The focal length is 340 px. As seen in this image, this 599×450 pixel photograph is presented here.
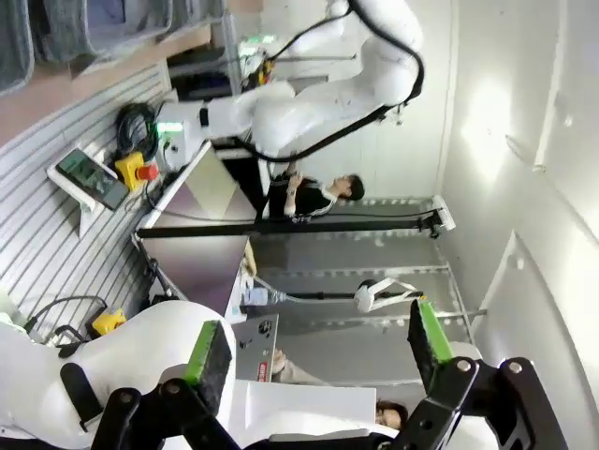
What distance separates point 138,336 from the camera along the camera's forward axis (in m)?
0.26

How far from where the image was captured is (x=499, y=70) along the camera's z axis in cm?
221.5

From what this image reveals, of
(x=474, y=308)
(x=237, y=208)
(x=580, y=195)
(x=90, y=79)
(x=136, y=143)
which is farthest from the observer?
(x=474, y=308)

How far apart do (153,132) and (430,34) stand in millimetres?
3185

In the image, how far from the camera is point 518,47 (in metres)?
1.85

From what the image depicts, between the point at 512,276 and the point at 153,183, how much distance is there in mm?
2603

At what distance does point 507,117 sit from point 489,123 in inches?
12.69

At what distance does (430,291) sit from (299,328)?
1.34 meters

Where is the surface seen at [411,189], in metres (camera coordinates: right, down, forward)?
(1.419, -0.520, 4.135)

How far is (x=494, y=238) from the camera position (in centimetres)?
260.2

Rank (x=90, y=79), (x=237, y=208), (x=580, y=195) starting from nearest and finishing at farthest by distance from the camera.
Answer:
(x=90, y=79), (x=237, y=208), (x=580, y=195)

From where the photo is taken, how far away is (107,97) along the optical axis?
65.1 cm

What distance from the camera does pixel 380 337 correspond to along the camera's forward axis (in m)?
2.97

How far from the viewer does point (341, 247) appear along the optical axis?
11.961 ft

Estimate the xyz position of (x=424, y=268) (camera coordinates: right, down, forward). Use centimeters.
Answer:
(124.4, 37.7, 321.5)

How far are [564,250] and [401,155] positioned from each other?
2.47 m

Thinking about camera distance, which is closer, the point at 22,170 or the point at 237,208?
the point at 22,170

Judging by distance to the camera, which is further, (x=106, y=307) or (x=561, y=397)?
(x=561, y=397)

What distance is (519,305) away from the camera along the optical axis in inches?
85.61

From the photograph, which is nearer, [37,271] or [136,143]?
[37,271]

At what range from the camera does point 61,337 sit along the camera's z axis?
483 millimetres

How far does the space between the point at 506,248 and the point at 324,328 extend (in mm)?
1809

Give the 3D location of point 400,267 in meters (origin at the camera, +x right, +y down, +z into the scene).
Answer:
(1.005, 0.369, 3.285)
